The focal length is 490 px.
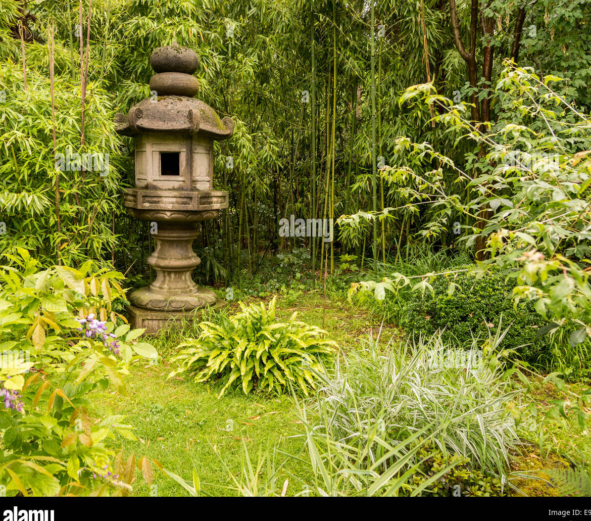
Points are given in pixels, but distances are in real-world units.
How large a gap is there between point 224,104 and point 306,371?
3.29 meters

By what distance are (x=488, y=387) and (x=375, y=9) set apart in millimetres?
4258

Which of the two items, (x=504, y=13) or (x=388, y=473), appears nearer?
(x=388, y=473)

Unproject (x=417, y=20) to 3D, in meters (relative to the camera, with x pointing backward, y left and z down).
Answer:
(-4.86, -1.23, -2.42)

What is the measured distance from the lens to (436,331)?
3.53 metres

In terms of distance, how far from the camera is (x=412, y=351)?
9.69ft

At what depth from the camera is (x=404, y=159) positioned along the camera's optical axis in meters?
5.03

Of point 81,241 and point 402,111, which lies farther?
point 402,111

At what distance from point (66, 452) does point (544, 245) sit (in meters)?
1.60

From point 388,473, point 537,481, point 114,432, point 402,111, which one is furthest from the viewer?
point 402,111

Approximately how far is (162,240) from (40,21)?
2.32 metres

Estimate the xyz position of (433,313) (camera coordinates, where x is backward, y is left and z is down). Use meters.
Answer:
(-3.78, -1.07, 0.41)

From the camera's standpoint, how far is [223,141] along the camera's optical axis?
529 cm

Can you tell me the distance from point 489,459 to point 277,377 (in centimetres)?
142

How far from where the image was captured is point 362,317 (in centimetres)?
468

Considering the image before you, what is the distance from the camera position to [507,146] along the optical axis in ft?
6.81

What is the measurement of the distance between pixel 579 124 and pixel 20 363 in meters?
2.17

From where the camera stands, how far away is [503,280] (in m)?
3.67

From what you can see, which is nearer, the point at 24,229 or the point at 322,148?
the point at 24,229

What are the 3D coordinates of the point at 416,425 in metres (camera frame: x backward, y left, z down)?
(-2.27, -0.56, 0.76)

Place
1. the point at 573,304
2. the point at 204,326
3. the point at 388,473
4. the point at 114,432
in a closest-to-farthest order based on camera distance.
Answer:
the point at 573,304
the point at 388,473
the point at 114,432
the point at 204,326

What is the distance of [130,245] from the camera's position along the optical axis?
4930mm

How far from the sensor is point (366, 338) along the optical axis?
4113 mm
